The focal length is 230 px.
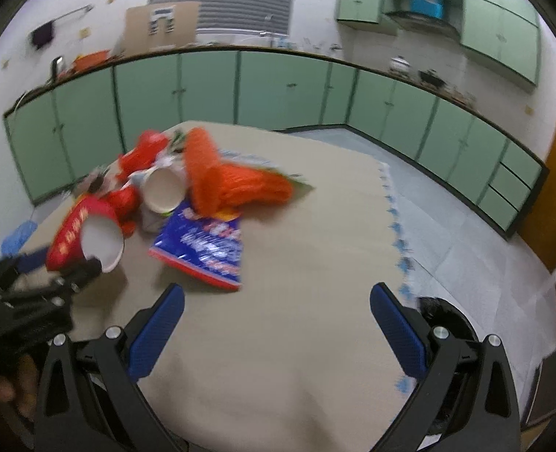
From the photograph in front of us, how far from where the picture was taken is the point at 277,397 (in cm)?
13.6

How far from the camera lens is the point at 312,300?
203 mm

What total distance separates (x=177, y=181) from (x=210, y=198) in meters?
0.043

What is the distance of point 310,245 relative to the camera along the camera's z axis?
0.254 metres

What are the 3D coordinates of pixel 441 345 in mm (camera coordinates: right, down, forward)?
(58, 43, 55)

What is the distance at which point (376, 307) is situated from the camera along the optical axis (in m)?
0.101

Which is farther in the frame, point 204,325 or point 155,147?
point 155,147

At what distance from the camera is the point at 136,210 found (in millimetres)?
261

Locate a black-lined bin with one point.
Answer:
(448,324)

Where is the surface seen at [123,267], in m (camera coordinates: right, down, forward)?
(-0.170, 0.047, 0.201)

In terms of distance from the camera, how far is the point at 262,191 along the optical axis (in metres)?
0.272

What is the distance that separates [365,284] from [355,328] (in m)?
0.052

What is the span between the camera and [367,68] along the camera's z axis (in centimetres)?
170.9

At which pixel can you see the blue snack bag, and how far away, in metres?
(203,247), 0.211 metres

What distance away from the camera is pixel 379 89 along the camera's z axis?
1.715m

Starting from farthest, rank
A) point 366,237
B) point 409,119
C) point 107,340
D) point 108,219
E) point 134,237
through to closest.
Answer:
point 409,119 → point 366,237 → point 134,237 → point 108,219 → point 107,340

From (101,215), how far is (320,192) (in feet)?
0.957

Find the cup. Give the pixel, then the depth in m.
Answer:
(86, 236), 0.145 m

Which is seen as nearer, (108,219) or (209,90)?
(108,219)

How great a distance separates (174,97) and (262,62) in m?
0.685
